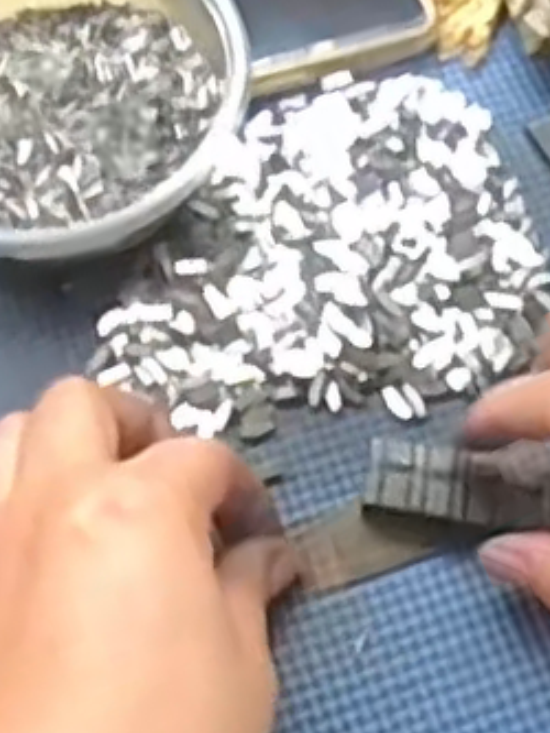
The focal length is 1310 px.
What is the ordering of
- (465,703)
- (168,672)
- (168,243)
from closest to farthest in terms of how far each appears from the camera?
(168,672) → (465,703) → (168,243)

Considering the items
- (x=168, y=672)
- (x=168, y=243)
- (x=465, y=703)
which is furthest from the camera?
(x=168, y=243)

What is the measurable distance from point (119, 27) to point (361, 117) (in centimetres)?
8.0

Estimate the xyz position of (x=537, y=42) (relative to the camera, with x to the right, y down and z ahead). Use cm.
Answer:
(8.3, -10.2, 40.3)

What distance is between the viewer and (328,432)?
0.365 metres

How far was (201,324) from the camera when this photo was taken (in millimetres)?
372

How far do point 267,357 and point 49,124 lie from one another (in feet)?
0.307

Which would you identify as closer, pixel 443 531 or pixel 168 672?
pixel 168 672

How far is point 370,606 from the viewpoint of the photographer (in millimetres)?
343

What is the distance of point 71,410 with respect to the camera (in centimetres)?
32.2

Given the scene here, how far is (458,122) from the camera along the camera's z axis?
406mm

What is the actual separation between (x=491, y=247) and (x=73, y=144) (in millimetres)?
126

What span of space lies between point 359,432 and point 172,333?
0.060 meters

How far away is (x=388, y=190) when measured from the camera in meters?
0.390

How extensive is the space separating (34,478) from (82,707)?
0.207 feet

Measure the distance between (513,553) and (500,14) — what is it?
0.610ft

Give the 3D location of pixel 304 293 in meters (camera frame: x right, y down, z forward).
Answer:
(0.009, -0.021, 0.375)

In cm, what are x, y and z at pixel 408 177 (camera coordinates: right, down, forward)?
(4.0, -5.8, 39.3)

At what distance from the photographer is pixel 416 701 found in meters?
0.337

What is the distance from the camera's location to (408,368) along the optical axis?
1.216 feet

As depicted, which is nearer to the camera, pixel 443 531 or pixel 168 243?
pixel 443 531

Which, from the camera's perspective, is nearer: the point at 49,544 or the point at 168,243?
the point at 49,544

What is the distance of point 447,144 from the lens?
1.318 ft
